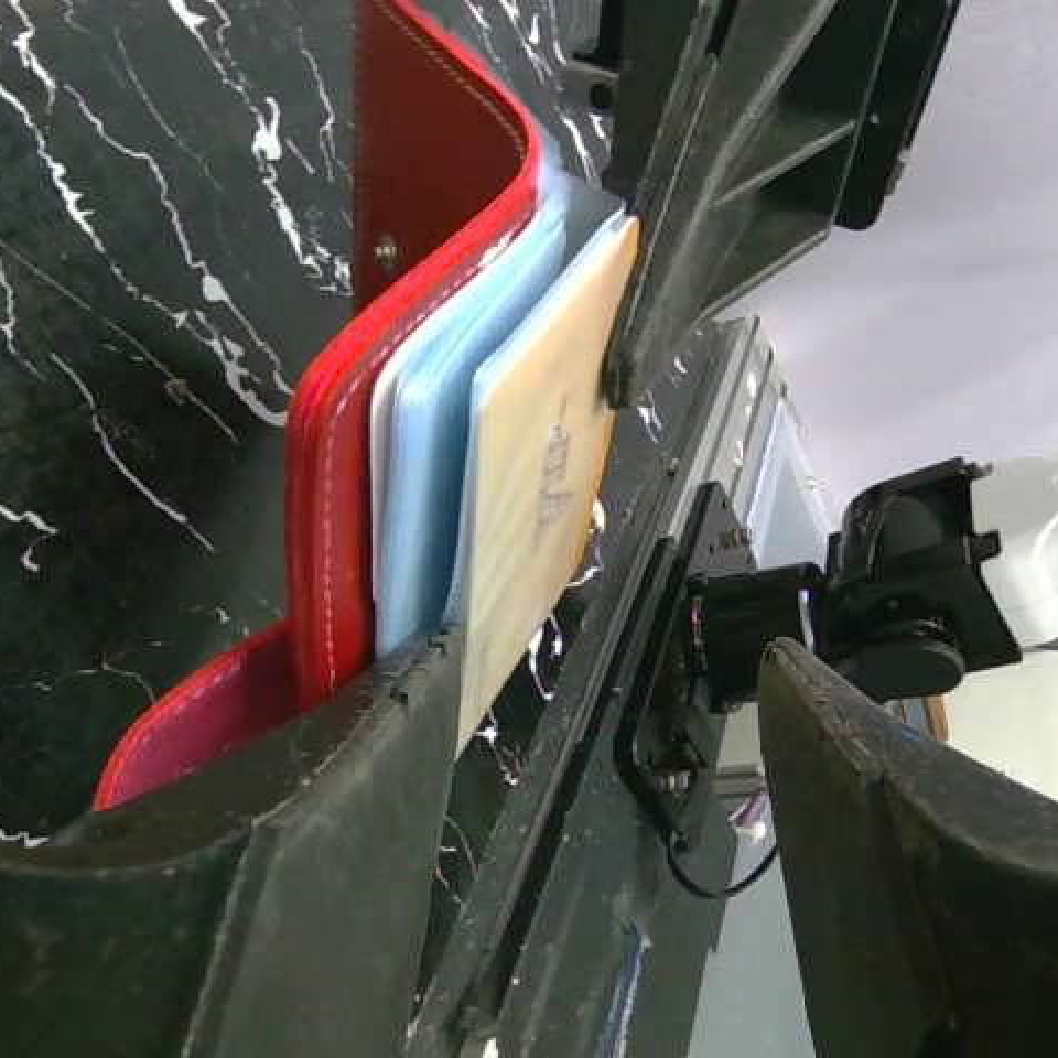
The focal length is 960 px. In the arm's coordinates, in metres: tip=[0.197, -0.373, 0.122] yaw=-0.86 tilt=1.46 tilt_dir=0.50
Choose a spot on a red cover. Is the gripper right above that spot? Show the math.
Red cover: pixel (446, 131)
Going straight down, the gripper lands at: (133, 734)
Error right in the picture ≈ -0.037 m (as if seen from straight overhead; perspective puts the point's pixel right of the landing spot)
Error up in the picture ≈ 0.084 m
Picture right, in the arm's axes = (cos(yaw), sin(yaw)) = (cos(-0.86), sin(-0.86)) = (0.652, -0.758)
Picture up, in the arm's axes = (-sin(yaw), cos(yaw)) = (0.758, 0.652)
Move = error right * picture right + error up * picture up = -0.037 * (0.652, -0.758) + 0.084 * (0.758, 0.652) = (0.040, 0.083) m
Goal = tip + move = (0.197, -0.373) + (0.040, 0.083) = (0.237, -0.290) m
Distance to move = sqrt(0.040^2 + 0.083^2) = 0.092 m
Lined up (within 0.02 m)? 0.092 >= 0.02, so no
